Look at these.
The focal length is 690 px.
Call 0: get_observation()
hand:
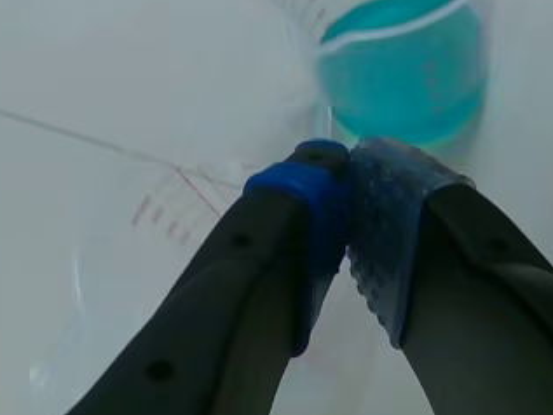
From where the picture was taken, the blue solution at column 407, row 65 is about 263 mm away.
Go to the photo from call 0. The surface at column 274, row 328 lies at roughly 99 mm from the camera.
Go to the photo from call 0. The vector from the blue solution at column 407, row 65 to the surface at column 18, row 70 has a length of 263 mm.
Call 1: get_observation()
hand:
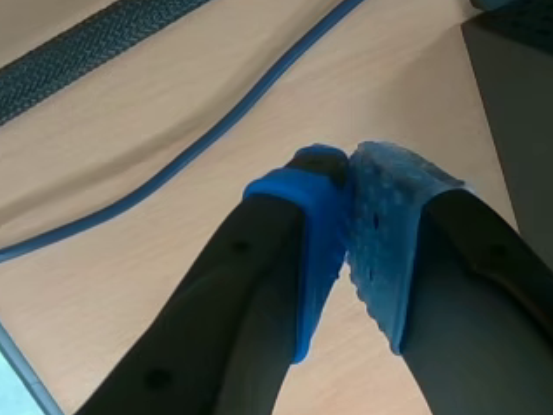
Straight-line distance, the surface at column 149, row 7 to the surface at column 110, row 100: 52 mm.
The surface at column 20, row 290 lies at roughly 291 mm from the camera.
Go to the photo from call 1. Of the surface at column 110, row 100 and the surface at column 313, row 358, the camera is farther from the surface at column 313, row 358.
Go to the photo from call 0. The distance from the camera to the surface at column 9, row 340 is 329 mm.
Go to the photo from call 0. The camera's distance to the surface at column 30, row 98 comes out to 404 mm.
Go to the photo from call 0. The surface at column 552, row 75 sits 302 mm from the camera.
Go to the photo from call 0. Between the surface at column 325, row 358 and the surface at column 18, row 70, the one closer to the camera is the surface at column 325, row 358.
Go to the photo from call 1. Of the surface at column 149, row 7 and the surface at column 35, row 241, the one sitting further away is the surface at column 35, row 241.
